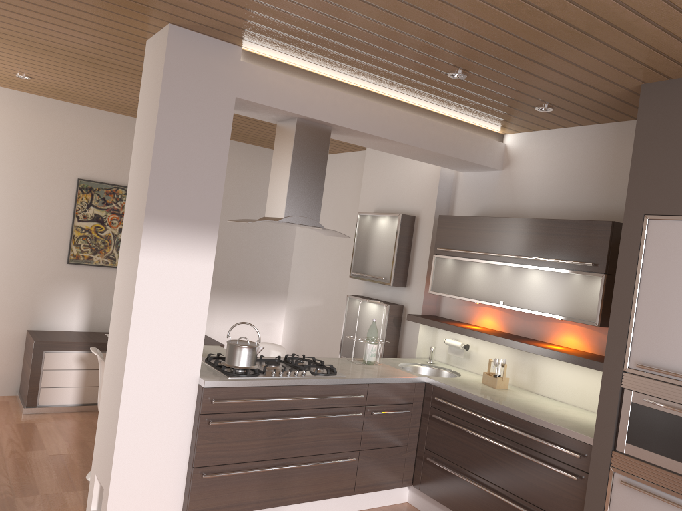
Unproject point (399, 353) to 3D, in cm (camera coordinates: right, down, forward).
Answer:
(49, 81, 489)

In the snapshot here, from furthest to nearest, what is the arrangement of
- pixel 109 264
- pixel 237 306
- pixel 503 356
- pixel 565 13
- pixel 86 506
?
pixel 237 306 → pixel 109 264 → pixel 503 356 → pixel 86 506 → pixel 565 13

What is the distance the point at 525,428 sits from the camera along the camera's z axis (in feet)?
10.9

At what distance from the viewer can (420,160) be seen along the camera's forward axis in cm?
440

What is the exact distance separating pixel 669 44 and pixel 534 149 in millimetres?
1750

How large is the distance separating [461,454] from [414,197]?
2.14 meters

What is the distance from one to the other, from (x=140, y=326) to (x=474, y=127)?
8.72 feet

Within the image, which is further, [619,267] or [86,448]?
[86,448]

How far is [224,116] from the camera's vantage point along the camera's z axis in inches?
124

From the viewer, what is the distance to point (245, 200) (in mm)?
6440

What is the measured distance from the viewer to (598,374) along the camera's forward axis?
3.60m

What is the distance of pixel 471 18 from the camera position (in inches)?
95.3

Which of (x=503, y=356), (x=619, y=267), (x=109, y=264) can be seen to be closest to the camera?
(x=619, y=267)

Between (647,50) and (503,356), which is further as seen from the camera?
(503,356)

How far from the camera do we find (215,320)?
6.36 metres

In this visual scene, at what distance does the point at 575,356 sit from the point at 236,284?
13.0 ft

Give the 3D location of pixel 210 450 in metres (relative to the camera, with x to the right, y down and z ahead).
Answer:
(-0.70, 1.05, 3.18)

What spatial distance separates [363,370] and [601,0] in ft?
8.55

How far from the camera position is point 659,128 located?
2.84 metres

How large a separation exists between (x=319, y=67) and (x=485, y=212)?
1818 millimetres

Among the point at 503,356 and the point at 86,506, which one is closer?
the point at 86,506

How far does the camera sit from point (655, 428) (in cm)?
271

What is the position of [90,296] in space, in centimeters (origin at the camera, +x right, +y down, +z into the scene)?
(-238, 39, 563)
